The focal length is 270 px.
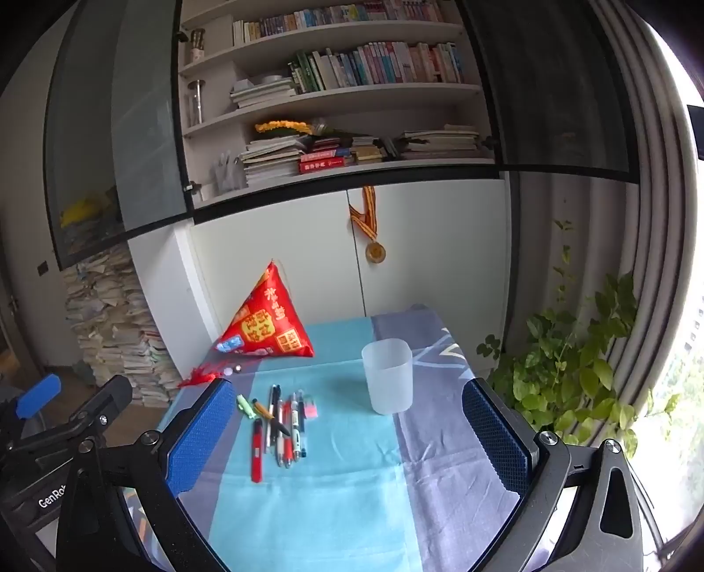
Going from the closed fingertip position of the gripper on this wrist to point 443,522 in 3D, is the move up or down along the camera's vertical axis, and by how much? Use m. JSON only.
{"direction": "down", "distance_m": 0.208}

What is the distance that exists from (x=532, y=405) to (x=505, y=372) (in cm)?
21.5

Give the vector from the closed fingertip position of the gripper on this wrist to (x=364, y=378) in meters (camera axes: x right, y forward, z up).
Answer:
(0.026, 0.340, -0.102)

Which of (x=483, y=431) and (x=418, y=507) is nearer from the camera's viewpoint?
(x=483, y=431)

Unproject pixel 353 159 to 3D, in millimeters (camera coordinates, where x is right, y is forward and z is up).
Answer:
(14, 792, 457)

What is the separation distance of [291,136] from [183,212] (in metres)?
0.42

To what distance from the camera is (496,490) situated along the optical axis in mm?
228

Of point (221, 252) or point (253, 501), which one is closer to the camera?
point (253, 501)

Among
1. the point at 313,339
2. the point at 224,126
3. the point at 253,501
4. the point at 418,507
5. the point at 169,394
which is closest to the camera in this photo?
the point at 418,507

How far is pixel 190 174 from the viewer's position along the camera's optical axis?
28.16 inches

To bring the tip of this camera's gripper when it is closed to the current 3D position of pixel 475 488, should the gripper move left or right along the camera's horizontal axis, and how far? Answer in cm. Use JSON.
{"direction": "right", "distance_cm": 14.9}

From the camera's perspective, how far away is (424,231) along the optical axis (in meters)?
0.79

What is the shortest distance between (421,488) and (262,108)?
966mm

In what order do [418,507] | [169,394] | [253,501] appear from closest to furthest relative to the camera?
1. [418,507]
2. [253,501]
3. [169,394]

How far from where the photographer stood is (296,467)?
1.031 ft

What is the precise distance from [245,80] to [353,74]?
37.1 centimetres

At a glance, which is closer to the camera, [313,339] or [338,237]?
[313,339]

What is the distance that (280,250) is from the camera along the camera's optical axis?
80.1 centimetres

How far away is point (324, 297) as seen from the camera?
869 mm

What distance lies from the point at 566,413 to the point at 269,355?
71.0 cm

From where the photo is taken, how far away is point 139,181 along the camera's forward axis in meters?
0.63

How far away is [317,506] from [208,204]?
84.7cm

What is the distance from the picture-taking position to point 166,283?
0.76 metres

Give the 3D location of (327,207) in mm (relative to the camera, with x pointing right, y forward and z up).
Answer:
(-64, 755, 271)

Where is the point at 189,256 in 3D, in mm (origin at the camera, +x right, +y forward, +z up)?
(-522, 771, 144)

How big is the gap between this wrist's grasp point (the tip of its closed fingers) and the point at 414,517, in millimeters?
239

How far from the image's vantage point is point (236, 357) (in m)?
0.58
